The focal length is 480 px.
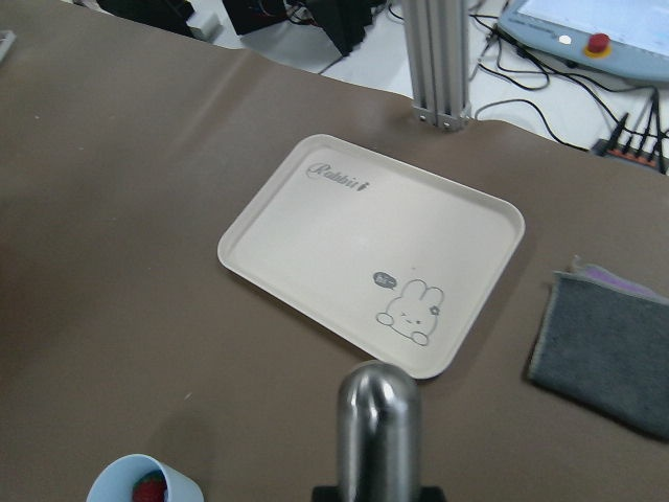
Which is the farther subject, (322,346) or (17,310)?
(17,310)

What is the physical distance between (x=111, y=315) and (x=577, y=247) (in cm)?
53.4

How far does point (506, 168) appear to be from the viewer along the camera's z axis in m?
0.562

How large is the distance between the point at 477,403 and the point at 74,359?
17.84 inches

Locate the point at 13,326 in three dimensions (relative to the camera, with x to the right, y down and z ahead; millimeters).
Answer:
(-411, 98, 613)

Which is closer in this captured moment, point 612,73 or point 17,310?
point 17,310

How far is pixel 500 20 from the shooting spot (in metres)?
0.800

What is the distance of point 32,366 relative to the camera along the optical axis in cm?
57.5

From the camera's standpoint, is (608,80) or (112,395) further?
(608,80)

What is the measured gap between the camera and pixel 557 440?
1.349 ft

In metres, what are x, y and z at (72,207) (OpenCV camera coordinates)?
(-0.382, -0.061, 0.700)

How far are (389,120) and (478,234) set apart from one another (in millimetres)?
209

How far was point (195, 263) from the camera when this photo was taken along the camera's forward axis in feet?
1.959

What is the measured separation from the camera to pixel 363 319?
50.7 cm

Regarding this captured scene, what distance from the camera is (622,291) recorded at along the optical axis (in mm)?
451

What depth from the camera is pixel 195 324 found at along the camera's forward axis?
1.813 ft

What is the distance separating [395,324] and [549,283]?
0.158 m

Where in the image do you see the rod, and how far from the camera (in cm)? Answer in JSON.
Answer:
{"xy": [378, 429], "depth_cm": 11.3}
